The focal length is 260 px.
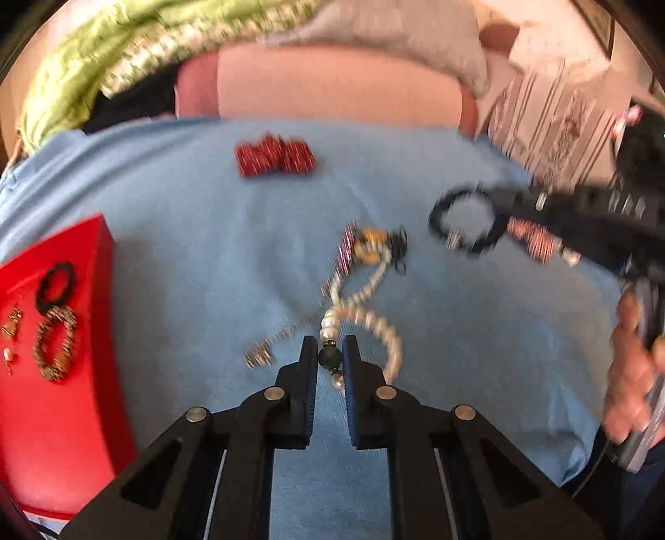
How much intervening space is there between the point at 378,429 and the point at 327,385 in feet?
0.277

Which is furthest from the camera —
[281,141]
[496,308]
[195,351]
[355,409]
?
[281,141]

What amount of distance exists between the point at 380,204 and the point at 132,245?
265 millimetres

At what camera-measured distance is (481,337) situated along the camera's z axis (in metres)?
0.186

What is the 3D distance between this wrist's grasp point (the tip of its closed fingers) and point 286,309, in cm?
5.7

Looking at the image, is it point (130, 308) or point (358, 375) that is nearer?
point (358, 375)

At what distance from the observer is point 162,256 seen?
0.185 metres

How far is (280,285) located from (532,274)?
30.8cm

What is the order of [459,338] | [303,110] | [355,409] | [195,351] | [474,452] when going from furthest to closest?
1. [303,110]
2. [459,338]
3. [195,351]
4. [355,409]
5. [474,452]

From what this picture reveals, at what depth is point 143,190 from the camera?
233 mm

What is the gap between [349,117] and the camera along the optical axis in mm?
499

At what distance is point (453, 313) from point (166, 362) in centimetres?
22.2

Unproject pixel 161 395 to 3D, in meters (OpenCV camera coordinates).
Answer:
(-0.105, 0.073, 0.120)

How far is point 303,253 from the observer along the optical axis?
0.213 m

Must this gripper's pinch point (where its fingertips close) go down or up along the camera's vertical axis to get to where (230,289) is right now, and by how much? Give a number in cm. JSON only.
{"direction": "up", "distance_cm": 2.6}

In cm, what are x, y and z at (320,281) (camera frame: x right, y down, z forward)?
(-0.8, 0.3, 19.8)

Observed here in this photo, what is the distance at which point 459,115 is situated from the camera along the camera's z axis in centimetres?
55.7

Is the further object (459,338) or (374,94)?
(374,94)

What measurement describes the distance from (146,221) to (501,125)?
86.0 centimetres

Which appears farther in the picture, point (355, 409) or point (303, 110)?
point (303, 110)

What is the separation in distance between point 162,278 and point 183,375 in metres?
0.084

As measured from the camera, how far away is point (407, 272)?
0.220m

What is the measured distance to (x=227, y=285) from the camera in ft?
0.592

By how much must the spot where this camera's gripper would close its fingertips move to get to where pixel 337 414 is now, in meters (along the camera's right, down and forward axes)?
(0.004, 0.046, 0.004)

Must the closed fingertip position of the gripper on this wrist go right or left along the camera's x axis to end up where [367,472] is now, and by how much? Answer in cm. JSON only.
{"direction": "right", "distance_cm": 2.1}

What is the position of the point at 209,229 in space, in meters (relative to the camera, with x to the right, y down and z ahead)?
(-0.111, -0.044, 0.212)

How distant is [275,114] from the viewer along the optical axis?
452 millimetres
